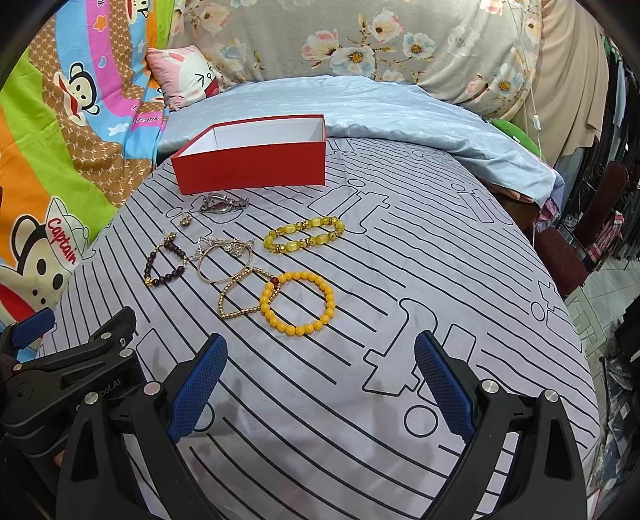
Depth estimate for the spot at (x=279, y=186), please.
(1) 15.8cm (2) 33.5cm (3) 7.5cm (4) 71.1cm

(2) 33.5cm

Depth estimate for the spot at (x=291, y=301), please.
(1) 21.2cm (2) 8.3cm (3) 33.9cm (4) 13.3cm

(1) 21.2cm

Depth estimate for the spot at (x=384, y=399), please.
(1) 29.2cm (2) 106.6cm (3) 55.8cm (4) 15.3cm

(4) 15.3cm

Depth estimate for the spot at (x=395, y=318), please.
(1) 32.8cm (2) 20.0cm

(2) 20.0cm

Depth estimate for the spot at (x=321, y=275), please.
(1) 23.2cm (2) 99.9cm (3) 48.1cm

(1) 23.2cm

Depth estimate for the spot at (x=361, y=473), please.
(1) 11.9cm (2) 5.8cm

(1) 11.9cm

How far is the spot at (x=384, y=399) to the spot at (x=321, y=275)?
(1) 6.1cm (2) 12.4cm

(2) 12.4cm

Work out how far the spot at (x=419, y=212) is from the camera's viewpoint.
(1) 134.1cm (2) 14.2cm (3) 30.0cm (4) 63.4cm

(3) 30.0cm

